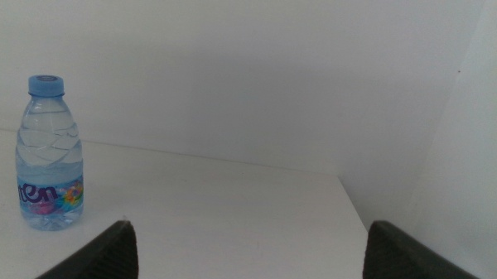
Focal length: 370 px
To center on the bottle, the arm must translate left.
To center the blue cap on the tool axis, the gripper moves 0.19 m left and 0.00 m up.
